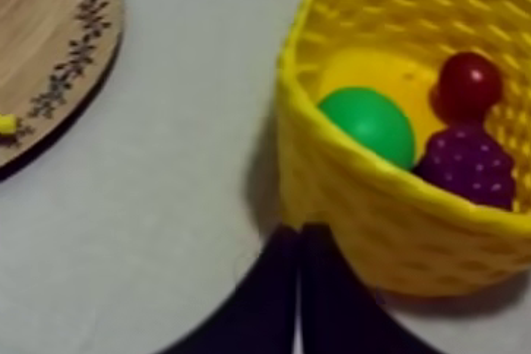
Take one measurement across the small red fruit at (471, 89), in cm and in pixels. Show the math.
True span ~ 4.5 cm
Edge pixels: (436, 89), (502, 89)
Span in the image = 502 - 436 = 66 px
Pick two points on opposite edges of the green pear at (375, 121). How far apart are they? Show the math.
True span ~ 5.1 cm
Edge pixels: (330, 94), (414, 145)
Span in the image = sqrt((414 - 330)**2 + (145 - 94)**2) = 98 px
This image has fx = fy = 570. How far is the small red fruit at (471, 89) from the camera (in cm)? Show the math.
Depth = focal length * true span / span in the image = 570 * 4.5 / 66 = 38.9 cm
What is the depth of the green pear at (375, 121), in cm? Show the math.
Depth = focal length * true span / span in the image = 570 * 5.1 / 98 = 29.7 cm
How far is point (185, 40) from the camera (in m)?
0.376
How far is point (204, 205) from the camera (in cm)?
29.7
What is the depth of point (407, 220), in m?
0.226
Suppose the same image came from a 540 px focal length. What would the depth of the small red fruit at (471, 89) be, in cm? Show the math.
Depth = focal length * true span / span in the image = 540 * 4.5 / 66 = 36.8 cm
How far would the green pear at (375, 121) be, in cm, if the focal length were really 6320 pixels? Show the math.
Depth = focal length * true span / span in the image = 6320 * 5.1 / 98 = 328.9 cm
